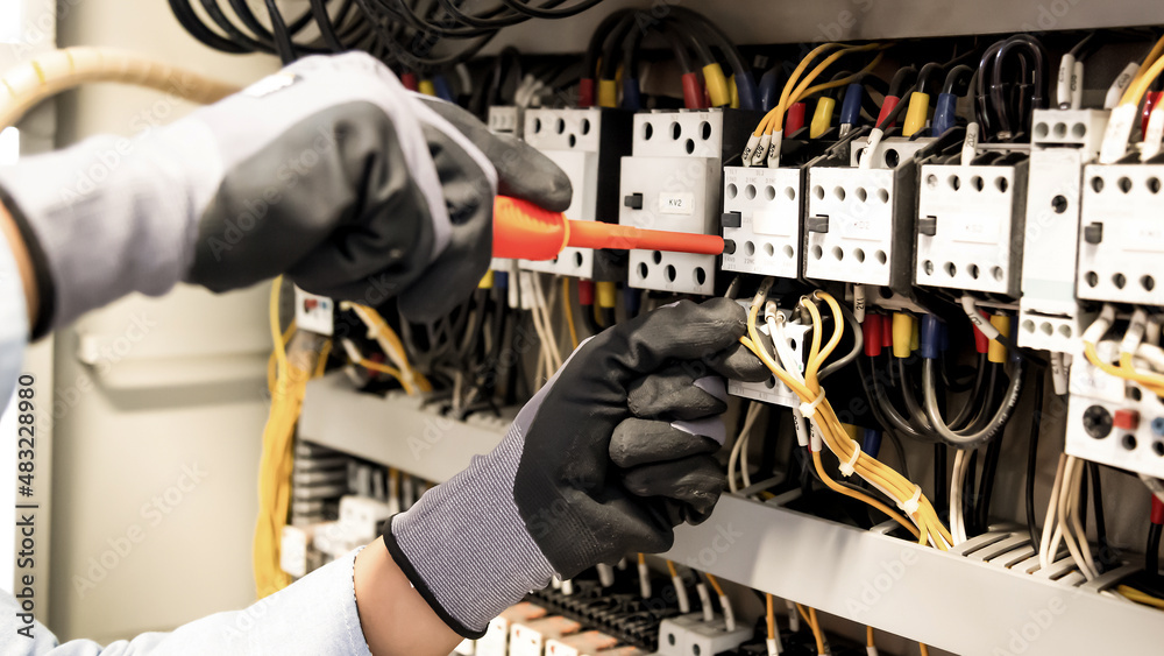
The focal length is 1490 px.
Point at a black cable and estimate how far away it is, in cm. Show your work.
Location: (1035, 456)
Opposite edges: (1035, 551), (1037, 369)
Span in pixels = √((1037 − 1035)² + (551 − 369)²) = 182 px
True span ≈ 8.8 cm
Depth = focal length × true span ÷ span in pixels = 1490 × 8.8 ÷ 182 = 72.0 cm
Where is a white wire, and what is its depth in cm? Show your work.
Location: (1051, 517)
Opposite edges: (1042, 568), (1062, 453)
Span in pixels = √((1062 − 1042)² + (568 − 453)²) = 117 px
True span ≈ 5.3 cm
Depth = focal length × true span ÷ span in pixels = 1490 × 5.3 ÷ 117 = 67.5 cm
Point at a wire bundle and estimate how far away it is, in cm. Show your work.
Location: (836, 431)
Opposite edges: (757, 294), (938, 548)
Span in pixels = √((938 − 757)² + (548 − 294)²) = 312 px
True span ≈ 14.7 cm
Depth = focal length × true span ÷ span in pixels = 1490 × 14.7 ÷ 312 = 70.2 cm
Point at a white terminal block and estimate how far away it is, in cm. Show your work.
Location: (1055, 226)
Opposite edges: (1045, 347), (1066, 110)
Span in pixels = √((1066 − 1045)² + (347 − 110)²) = 238 px
True span ≈ 10.1 cm
Depth = focal length × true span ÷ span in pixels = 1490 × 10.1 ÷ 238 = 63.2 cm
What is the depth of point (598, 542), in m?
0.709
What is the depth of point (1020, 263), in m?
0.644
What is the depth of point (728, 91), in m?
0.780
